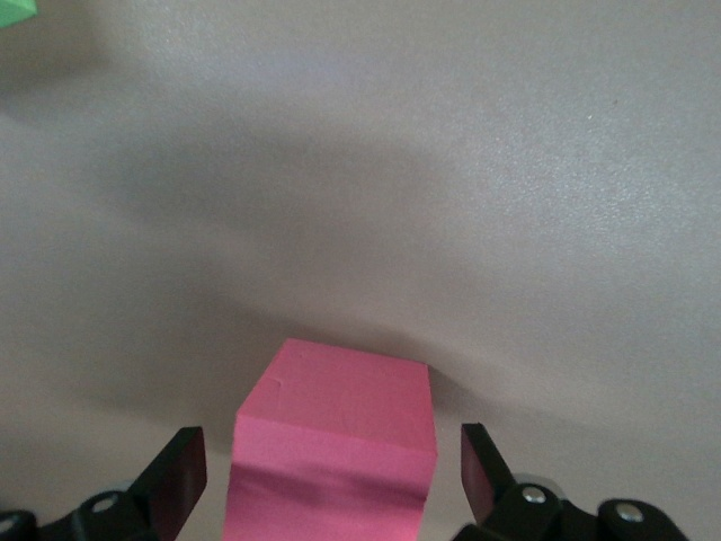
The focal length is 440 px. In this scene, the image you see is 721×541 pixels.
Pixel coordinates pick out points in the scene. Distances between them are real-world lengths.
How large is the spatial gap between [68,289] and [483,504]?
0.599ft

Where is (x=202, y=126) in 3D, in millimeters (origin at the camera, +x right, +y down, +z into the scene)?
(-61, -55, 164)

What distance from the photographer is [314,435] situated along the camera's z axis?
0.121 m

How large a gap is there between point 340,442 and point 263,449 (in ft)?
0.073

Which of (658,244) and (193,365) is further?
(193,365)

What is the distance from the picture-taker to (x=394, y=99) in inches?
6.14

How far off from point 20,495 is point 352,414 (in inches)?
7.82

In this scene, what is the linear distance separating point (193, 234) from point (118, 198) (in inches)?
1.31

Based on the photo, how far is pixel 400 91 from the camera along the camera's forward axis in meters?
0.155

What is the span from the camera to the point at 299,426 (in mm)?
121

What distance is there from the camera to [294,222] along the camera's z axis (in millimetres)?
170

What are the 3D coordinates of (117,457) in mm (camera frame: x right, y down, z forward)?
(-117, 88, 205)

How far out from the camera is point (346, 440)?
120 mm

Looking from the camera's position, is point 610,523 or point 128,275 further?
point 128,275

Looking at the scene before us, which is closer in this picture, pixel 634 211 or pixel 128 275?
pixel 634 211

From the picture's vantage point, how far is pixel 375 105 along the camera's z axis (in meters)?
0.157

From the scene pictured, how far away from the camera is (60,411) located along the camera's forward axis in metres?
0.202

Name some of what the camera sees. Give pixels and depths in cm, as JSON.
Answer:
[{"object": "deep pink block", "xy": [336, 445], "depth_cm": 12.0}]
